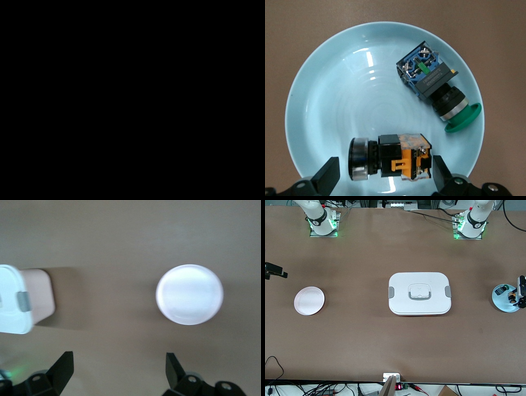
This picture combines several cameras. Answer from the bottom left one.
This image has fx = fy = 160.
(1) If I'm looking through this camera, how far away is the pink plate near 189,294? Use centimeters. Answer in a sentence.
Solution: Measured from the camera, the pink plate near 189,294 is 47.6 cm away.
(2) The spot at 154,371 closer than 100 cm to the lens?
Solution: yep
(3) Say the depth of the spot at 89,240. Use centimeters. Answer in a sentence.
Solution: Seen from the camera, the spot at 89,240 lies at a depth of 54.5 cm.
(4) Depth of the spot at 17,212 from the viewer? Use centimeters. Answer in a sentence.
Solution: From where the picture was taken, the spot at 17,212 is about 61.5 cm away.
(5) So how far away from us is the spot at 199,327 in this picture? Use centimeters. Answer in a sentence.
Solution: In this image, the depth of the spot at 199,327 is roughly 49.4 cm.
